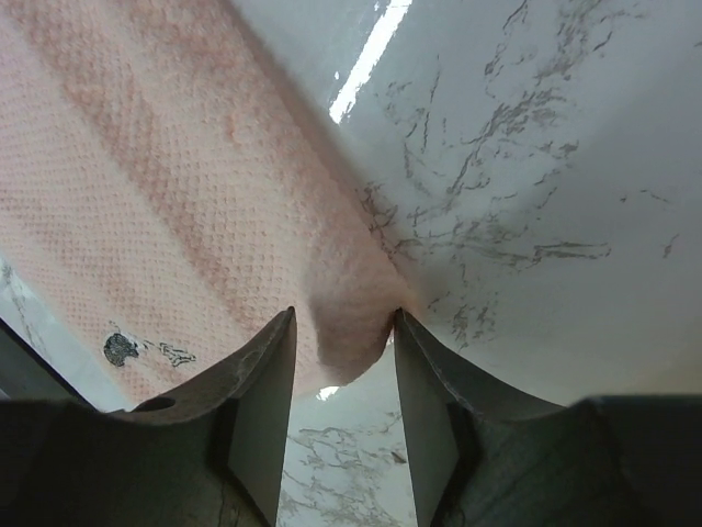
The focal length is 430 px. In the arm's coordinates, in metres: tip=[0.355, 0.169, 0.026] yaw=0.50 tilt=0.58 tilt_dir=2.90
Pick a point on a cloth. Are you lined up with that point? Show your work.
Cloth: pixel (173, 213)
Going straight down, the gripper lands at: (343, 324)
Error right in the picture: about -0.078 m
Error up in the picture: about 0.027 m
Picture right, in the arm's axes = (cos(yaw), sin(yaw)) = (cos(0.50), sin(0.50)) = (0.878, 0.479)
Picture up, in the arm's axes = (-sin(yaw), cos(yaw)) = (-0.479, 0.878)
Move = error right * picture right + error up * picture up = -0.078 * (0.878, 0.479) + 0.027 * (-0.479, 0.878) = (-0.081, -0.014) m
Target = tip + move = (0.355, 0.169) + (-0.081, -0.014) = (0.274, 0.155) m
Distance to move = sqrt((-0.081)^2 + (-0.014)^2) = 0.082 m
Lined up (within 0.02 m)? 0.082 >= 0.02, so no
